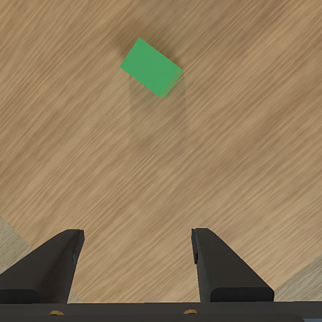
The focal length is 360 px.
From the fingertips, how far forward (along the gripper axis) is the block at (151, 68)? Around 11.0in
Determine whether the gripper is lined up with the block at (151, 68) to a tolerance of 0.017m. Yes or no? No
